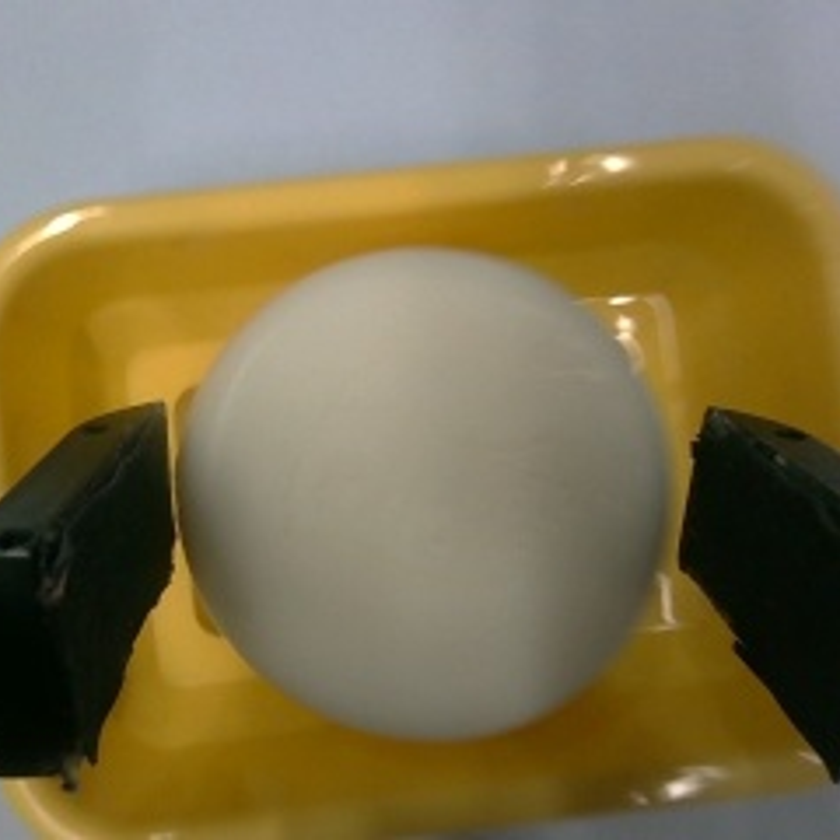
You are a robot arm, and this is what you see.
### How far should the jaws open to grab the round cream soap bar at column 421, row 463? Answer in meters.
About 0.059 m across.

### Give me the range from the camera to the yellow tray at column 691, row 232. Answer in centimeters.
I'd estimate 11.5 cm.

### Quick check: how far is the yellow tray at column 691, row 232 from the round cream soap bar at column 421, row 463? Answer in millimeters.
About 59 mm apart.

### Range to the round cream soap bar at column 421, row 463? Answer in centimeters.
Roughly 9.1 cm from the viewpoint.

